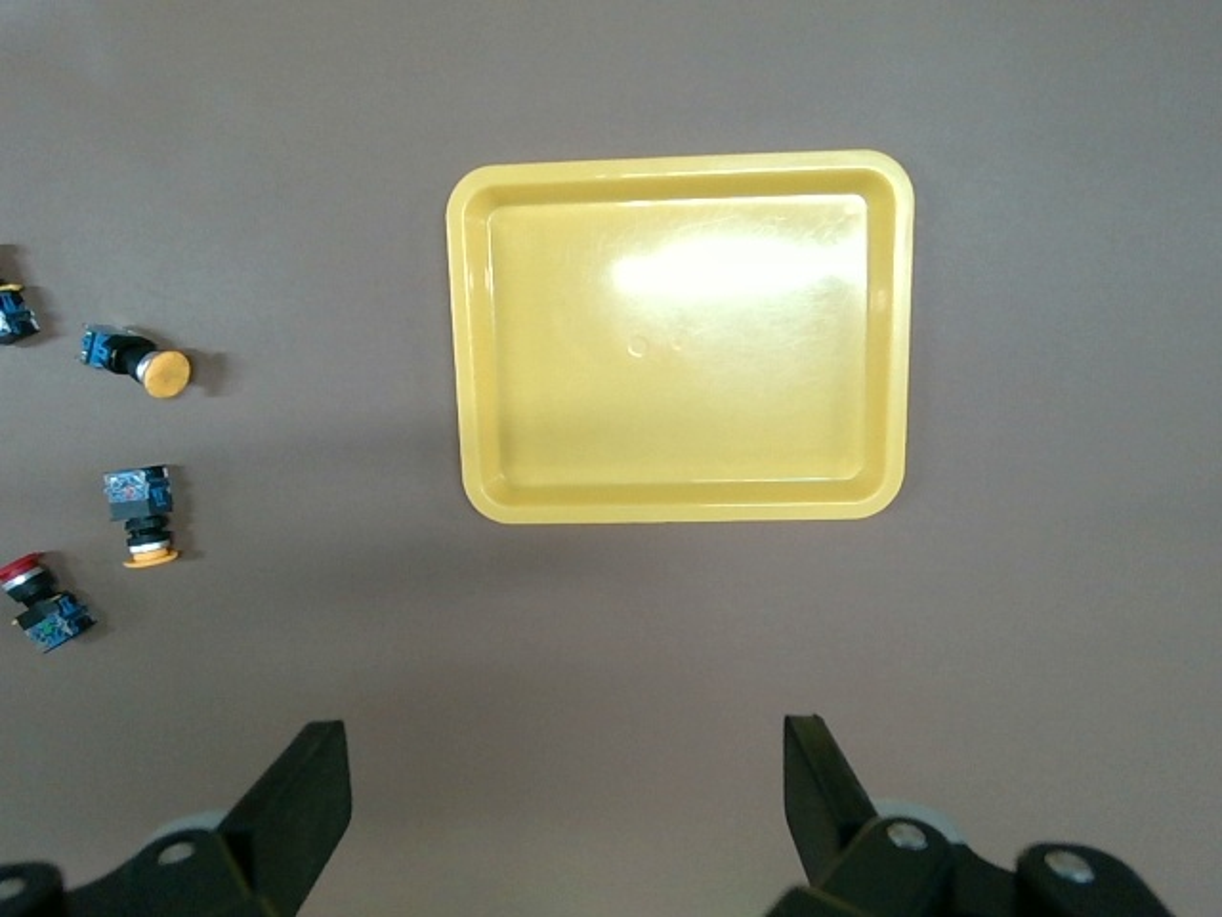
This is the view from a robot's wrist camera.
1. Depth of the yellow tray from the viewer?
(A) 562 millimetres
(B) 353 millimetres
A
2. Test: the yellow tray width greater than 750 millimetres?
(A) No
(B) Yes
A
